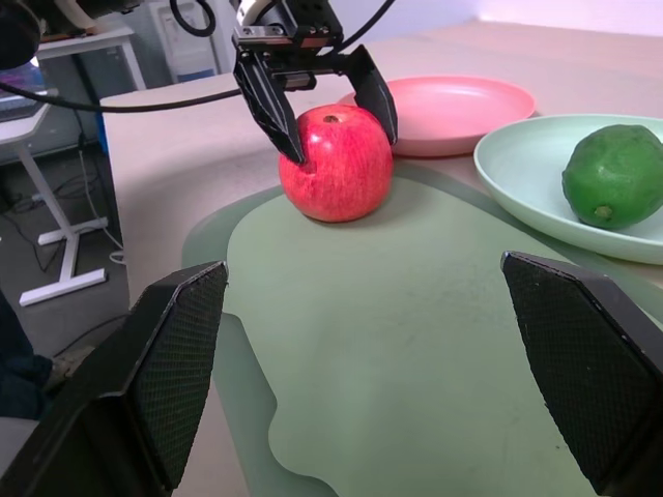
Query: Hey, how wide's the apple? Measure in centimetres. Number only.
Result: 7.4
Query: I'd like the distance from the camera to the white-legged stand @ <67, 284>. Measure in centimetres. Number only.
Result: 147.0
